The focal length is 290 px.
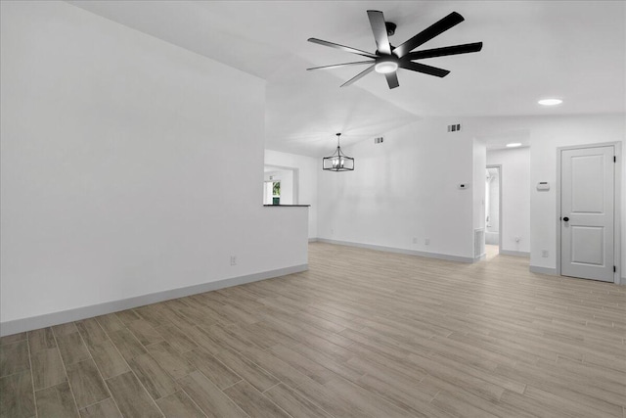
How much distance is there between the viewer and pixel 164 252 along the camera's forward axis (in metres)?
3.45

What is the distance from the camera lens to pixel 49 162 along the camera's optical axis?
2.73 m

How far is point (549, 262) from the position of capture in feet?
16.8

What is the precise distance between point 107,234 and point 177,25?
2.36m

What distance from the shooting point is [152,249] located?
3.35m

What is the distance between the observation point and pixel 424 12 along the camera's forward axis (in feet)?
9.06

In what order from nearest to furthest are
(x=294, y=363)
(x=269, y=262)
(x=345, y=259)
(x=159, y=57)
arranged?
(x=294, y=363)
(x=159, y=57)
(x=269, y=262)
(x=345, y=259)

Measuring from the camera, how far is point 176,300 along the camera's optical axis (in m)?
3.46

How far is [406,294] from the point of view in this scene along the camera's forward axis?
383 centimetres

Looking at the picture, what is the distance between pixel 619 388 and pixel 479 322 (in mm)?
1082

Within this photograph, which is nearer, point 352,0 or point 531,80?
point 352,0

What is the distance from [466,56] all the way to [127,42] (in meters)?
3.79

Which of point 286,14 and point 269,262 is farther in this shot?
point 269,262

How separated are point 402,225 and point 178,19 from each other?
5982 millimetres

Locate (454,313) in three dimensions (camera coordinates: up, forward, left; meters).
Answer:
(-1.12, 3.13, -1.52)

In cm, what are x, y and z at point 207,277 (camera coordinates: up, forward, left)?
(-90, 384, 138)

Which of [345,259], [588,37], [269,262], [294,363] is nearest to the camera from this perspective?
[294,363]

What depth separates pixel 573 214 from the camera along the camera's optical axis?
4.88m

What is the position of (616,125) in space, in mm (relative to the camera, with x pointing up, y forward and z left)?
(1271, 4465, -4644)

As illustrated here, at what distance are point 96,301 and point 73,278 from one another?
0.32m

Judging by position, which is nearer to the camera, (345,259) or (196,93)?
(196,93)

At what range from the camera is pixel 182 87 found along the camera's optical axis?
3602mm

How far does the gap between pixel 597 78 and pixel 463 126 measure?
111 inches
